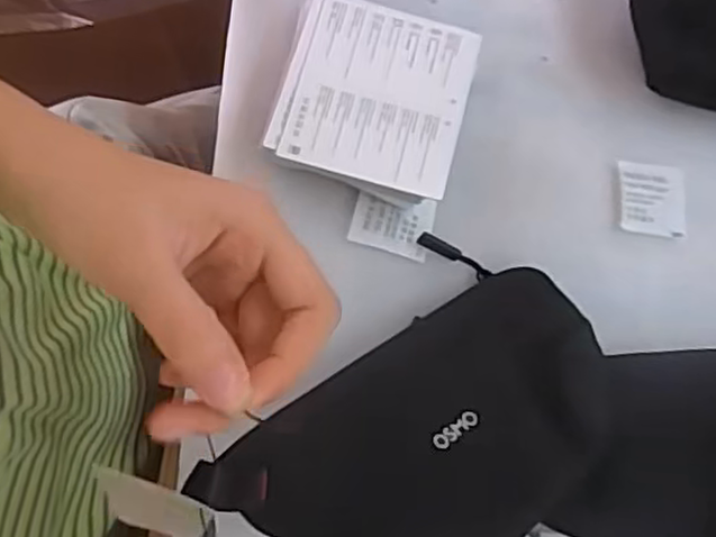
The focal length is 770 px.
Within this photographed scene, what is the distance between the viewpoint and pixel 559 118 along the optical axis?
1.480 feet

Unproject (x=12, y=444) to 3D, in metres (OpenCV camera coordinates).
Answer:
(-0.151, 0.075, 0.341)

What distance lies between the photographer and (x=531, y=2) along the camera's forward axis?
0.464 meters

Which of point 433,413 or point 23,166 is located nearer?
point 23,166

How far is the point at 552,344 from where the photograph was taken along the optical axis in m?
0.378

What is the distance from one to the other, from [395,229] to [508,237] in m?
0.061

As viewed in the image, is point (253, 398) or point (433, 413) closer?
point (253, 398)

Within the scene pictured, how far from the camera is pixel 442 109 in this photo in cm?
41.2

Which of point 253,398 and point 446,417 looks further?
point 446,417

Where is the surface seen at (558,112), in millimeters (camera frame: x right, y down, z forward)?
(116, -93, 452)

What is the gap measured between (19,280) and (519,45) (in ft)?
1.017

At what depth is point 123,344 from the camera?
1.413ft

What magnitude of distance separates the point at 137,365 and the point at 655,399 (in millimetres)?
274

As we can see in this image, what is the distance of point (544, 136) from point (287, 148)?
15.3 centimetres

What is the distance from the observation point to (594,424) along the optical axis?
1.165 ft

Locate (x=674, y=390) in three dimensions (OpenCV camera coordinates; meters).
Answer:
(0.157, 0.058, 0.402)

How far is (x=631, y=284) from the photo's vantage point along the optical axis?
0.427 meters

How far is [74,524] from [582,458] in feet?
0.806

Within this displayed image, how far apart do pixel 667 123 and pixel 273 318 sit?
296mm

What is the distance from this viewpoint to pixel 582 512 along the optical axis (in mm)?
371

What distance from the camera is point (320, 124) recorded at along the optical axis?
0.408 meters
